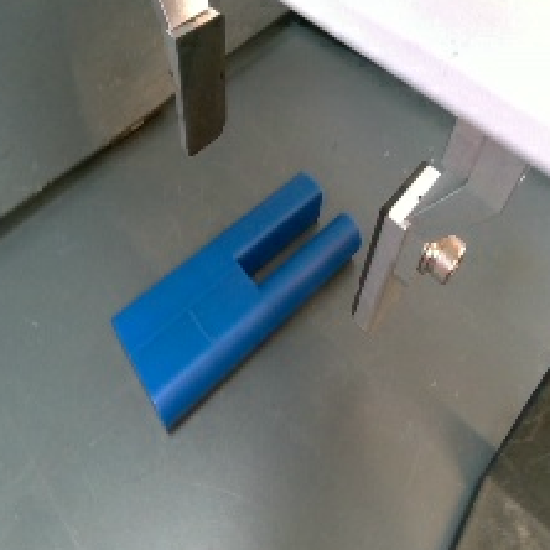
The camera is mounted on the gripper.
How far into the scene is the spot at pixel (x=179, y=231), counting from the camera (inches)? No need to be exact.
Roughly 7 inches.

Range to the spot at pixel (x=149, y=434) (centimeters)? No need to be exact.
It's roughly 14 centimeters from the lens.

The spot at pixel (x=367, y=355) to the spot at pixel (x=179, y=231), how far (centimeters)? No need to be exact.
Around 10 centimeters, point to point.

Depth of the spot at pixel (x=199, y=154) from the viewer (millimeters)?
Looks like 214 millimeters.

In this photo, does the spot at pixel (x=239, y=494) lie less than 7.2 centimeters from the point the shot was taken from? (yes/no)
no

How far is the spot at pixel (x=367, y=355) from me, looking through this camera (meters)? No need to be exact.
Somewhere near 0.16 meters.

